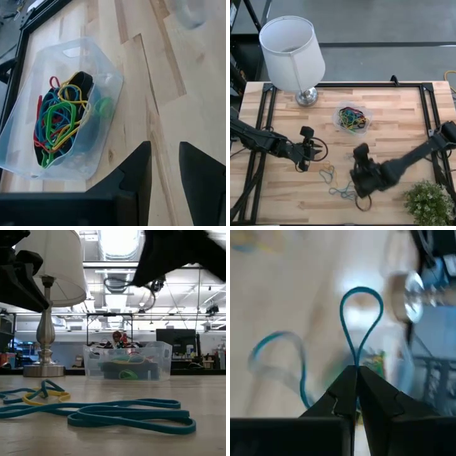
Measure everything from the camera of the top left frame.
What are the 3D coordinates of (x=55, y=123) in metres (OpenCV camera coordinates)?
(-0.084, 0.016, 0.321)

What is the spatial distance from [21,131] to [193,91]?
37.9cm

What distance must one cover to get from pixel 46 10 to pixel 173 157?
1.909 feet

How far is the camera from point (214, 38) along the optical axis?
252mm

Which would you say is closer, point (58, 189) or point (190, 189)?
point (190, 189)

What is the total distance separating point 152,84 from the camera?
291 mm

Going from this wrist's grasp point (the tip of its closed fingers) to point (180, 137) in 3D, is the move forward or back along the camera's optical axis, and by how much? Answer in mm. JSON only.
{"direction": "forward", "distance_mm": 126}

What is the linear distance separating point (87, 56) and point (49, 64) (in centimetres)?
13.1

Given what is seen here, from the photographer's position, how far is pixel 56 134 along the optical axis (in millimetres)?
312

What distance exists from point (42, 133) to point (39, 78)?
22.7 cm

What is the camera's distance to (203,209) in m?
0.066

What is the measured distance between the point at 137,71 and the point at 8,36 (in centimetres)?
384.5

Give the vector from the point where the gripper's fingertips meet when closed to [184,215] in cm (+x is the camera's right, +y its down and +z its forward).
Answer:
(4.5, 8.5, 9.1)

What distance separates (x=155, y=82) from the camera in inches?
11.38

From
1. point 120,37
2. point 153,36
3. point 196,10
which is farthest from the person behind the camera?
point 120,37

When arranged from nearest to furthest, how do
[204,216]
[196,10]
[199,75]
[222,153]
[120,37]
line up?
[204,216], [222,153], [199,75], [196,10], [120,37]

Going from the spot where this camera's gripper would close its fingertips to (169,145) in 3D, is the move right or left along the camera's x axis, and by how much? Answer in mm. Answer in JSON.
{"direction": "right", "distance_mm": 40}

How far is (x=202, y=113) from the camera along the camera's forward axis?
22.4cm

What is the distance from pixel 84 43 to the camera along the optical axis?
17.92 inches

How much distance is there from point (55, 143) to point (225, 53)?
25.6cm

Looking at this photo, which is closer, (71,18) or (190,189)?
(190,189)

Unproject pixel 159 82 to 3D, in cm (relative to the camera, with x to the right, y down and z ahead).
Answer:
(6.6, -4.3, 28.4)

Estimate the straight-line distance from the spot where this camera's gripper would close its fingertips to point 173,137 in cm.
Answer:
14.0

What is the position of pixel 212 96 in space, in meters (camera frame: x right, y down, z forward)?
(0.117, -0.020, 0.225)

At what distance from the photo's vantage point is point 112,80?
34.8cm

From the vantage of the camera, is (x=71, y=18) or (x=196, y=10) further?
(x=71, y=18)

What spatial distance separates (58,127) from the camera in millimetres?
315
